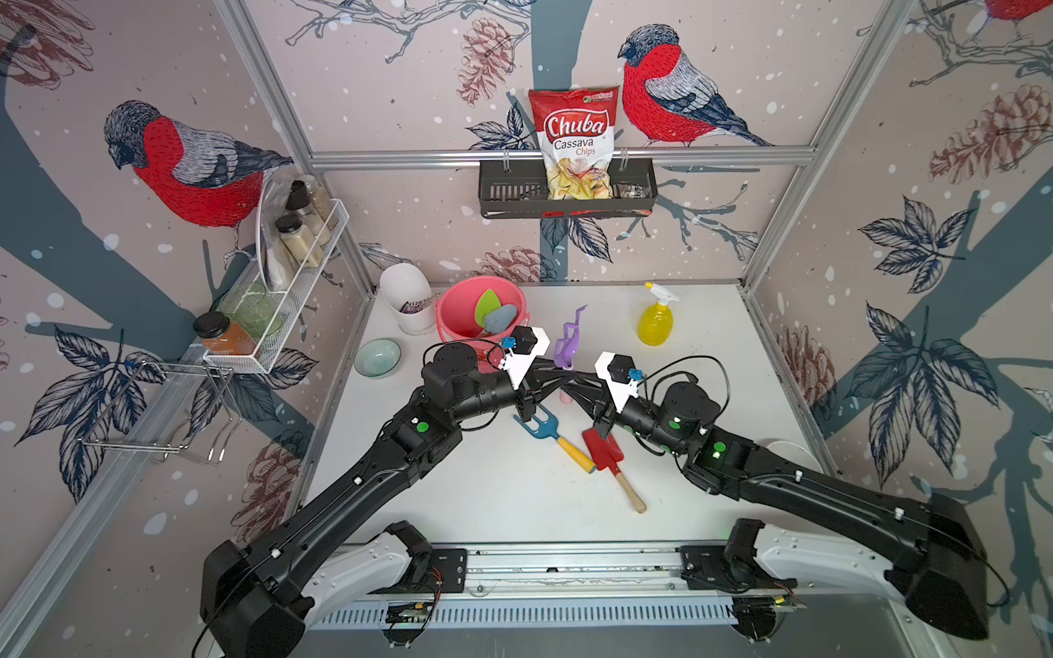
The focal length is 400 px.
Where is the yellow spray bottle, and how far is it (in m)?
(656, 320), 1.021 m
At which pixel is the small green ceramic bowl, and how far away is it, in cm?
(372, 357), 102.9 cm
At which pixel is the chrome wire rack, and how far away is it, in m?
(162, 407), 0.568 m
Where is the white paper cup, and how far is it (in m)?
(406, 288), 1.050 m
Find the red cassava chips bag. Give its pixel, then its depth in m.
(575, 128), 0.815 m
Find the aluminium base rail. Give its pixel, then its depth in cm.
(576, 585), 73.6 cm
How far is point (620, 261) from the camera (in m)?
1.237
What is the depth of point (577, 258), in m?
1.233
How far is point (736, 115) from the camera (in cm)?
91.1
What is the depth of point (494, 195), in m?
0.951
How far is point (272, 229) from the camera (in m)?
0.755
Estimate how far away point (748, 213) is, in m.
1.120
